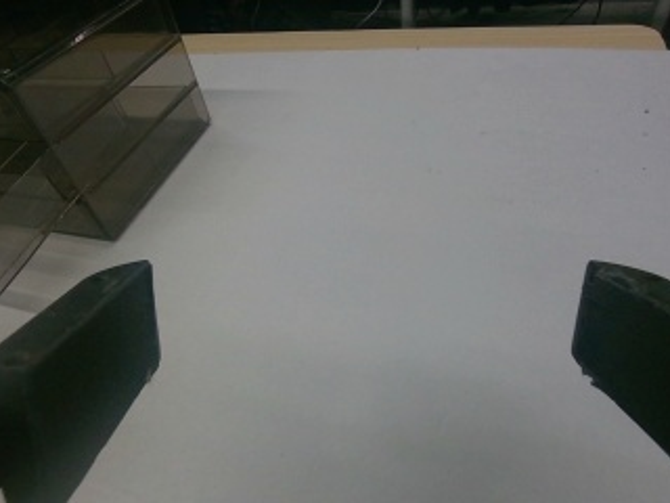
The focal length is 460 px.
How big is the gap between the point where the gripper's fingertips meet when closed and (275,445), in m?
0.098

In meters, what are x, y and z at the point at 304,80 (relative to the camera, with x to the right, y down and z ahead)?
(-0.025, -0.140, 0.373)

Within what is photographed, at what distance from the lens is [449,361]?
0.191 m

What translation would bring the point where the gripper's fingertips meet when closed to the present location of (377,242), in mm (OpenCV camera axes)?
(17, -11, 129)

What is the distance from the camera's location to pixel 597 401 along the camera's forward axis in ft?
0.566

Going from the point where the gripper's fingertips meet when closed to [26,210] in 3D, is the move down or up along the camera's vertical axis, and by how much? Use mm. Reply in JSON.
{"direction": "up", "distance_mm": 27}

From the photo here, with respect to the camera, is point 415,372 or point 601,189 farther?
point 601,189

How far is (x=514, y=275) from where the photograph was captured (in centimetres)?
21.6

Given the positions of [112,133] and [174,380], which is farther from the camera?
[112,133]

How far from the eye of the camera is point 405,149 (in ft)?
0.957

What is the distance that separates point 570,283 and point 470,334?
54 mm

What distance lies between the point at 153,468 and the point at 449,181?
20.7 centimetres

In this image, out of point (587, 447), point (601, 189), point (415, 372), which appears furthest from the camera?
point (601, 189)

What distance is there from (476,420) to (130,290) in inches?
5.70

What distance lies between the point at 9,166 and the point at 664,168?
373 mm

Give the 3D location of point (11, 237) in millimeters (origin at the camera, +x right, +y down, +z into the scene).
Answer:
(-157, -7, 215)

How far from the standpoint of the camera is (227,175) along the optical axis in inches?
11.78

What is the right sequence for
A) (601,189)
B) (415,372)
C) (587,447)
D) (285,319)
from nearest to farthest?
1. (587,447)
2. (415,372)
3. (285,319)
4. (601,189)

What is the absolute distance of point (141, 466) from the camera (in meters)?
0.177

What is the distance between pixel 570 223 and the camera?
0.233 meters

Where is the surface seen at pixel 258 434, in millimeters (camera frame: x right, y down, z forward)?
(-31, 73, 180)

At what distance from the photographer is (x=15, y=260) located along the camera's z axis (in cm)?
21.7

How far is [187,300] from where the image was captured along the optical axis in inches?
9.10

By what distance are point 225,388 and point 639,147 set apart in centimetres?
26.1

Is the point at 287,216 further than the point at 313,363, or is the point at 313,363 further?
the point at 287,216

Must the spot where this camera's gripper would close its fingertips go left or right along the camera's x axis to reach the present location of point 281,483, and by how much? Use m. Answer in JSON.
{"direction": "left", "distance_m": 0.025}

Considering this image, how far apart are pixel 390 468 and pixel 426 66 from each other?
30.4 cm
